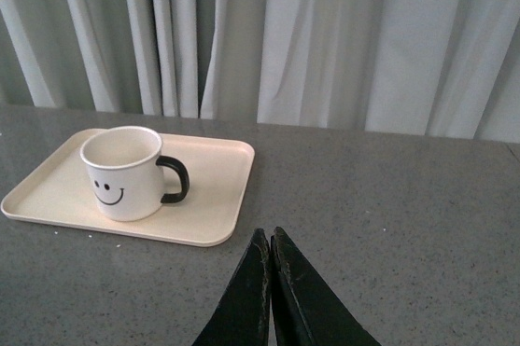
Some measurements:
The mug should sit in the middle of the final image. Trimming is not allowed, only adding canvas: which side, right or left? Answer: Left
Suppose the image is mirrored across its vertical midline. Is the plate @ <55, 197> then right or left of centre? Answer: Right
